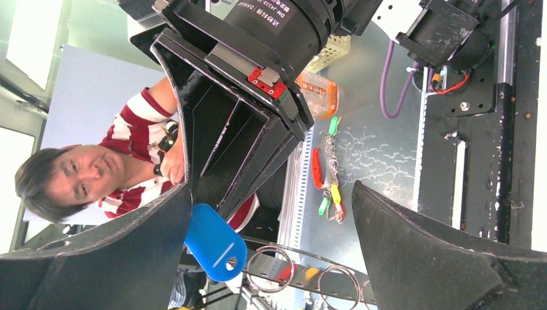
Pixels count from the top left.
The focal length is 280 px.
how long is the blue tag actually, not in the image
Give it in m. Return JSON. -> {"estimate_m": 0.035}
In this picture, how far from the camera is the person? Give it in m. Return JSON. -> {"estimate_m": 0.834}
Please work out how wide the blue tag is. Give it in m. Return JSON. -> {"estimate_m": 0.021}
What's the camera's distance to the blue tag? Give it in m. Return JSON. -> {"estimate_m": 0.130}
